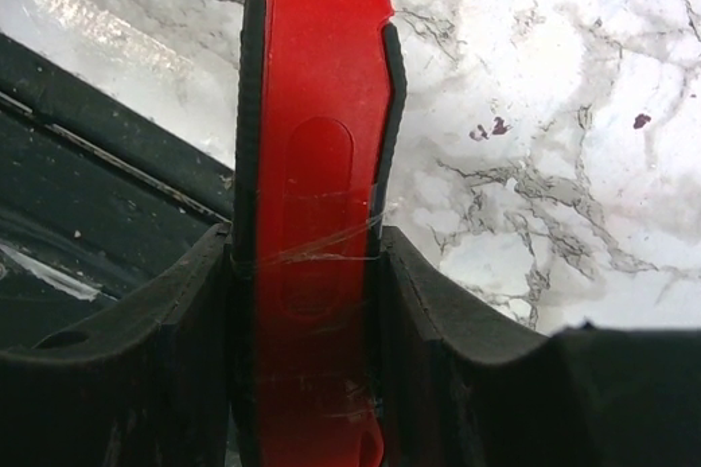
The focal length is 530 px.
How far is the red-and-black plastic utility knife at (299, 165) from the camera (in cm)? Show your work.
Real size ≈ 3.2 cm
Endpoints: (235, 163), (387, 170)
Size in pixels = sqrt((387 - 235)^2 + (170 - 163)^2) = 152 px
Depth = focal length * real size / size in pixels = 530 * 3.2 / 152 = 11.2 cm
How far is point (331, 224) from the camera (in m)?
0.11
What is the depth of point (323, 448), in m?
0.12
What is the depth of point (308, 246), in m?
0.11
